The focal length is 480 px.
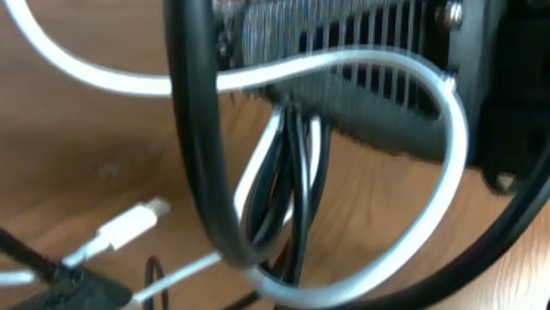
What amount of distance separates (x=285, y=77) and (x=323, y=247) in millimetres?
409

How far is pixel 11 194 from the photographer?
0.413m

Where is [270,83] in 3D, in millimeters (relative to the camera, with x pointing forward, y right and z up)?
(115, -1, 17)

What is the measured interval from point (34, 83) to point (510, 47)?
48.4cm

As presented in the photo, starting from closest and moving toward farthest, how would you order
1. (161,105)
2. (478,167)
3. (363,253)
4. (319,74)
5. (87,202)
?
(319,74) < (478,167) < (87,202) < (363,253) < (161,105)

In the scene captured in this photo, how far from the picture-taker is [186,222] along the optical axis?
0.459 meters

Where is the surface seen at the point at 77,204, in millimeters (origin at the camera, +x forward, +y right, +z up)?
(429, -166, -42)

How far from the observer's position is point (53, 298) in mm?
85

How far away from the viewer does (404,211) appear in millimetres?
601

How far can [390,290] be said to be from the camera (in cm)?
49.8

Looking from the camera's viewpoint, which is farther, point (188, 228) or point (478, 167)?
point (188, 228)

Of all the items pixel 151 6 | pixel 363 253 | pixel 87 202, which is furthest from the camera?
pixel 151 6

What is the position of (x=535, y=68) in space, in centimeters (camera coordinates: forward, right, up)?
(13.1, 7.6, 2.5)

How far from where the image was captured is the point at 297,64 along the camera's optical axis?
0.116 m

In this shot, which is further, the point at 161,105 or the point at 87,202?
the point at 161,105

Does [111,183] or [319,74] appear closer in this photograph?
[319,74]

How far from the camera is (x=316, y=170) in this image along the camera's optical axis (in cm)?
13.4

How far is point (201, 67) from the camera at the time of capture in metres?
0.074

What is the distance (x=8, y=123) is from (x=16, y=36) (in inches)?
5.20

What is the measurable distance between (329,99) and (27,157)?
394mm

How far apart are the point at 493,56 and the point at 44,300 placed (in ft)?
0.424

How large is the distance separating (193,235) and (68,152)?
0.138 m

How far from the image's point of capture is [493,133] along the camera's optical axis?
0.452ft
